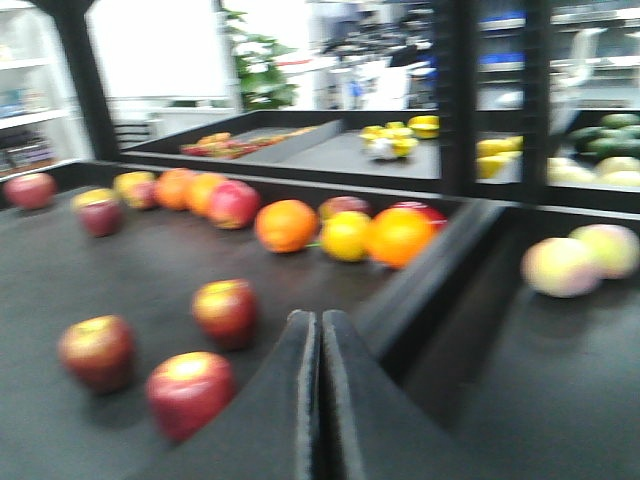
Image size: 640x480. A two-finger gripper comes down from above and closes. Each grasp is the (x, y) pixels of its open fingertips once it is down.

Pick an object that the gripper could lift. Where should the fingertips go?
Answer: [[54, 370], [143, 339]]

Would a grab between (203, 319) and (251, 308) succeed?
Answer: No

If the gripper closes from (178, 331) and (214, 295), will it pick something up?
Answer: No

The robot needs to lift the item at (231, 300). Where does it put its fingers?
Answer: [[189, 321], [264, 306]]

